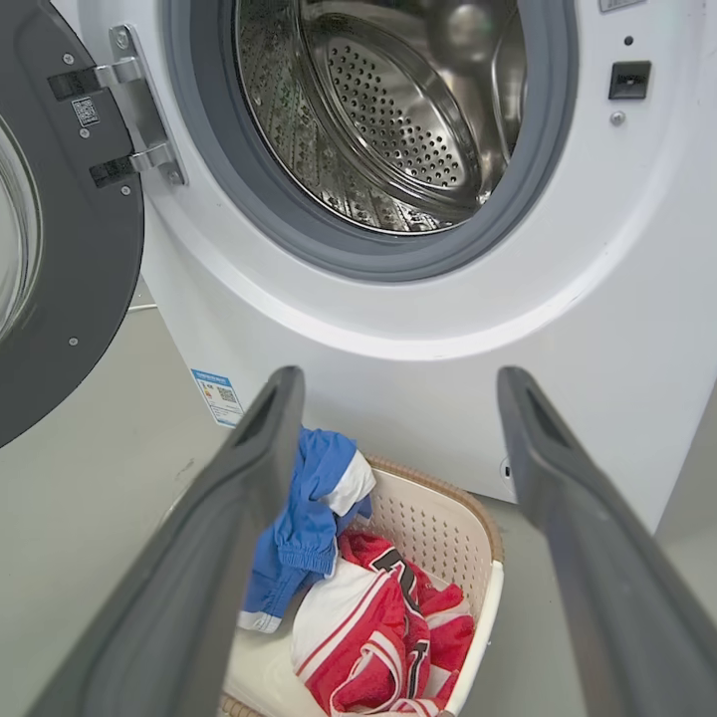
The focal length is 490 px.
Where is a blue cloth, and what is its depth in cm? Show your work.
Position in the image: (331, 484)
Edges: (276, 629), (348, 439)
Size in pixels = √((348 − 276)² + (629 − 439)²) = 203 px
Physical size ≈ 21.3 cm
Depth = focal length × physical size ÷ size in pixels = 490 × 21.3 ÷ 203 = 51.4 cm
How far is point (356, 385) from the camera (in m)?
0.563
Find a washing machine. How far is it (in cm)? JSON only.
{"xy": [423, 192], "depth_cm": 80.0}
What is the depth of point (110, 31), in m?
0.424
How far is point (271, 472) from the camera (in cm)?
8.8
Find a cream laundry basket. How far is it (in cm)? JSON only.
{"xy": [437, 524], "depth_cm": 51.0}
